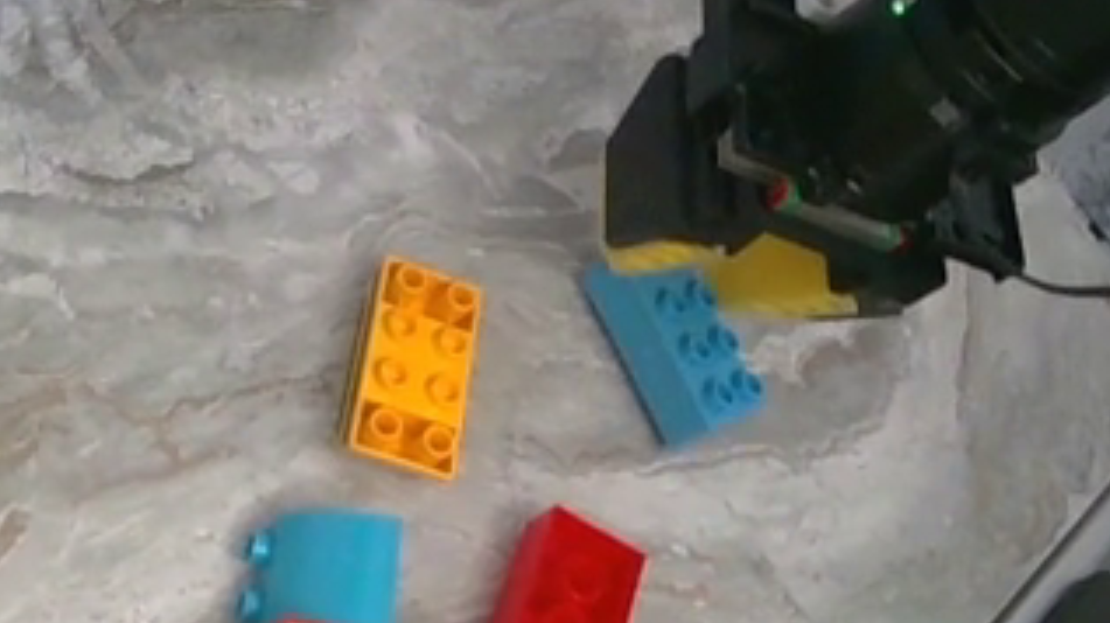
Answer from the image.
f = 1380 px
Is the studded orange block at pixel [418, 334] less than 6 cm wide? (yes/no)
yes
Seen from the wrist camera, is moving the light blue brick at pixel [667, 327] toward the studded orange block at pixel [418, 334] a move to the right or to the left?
left
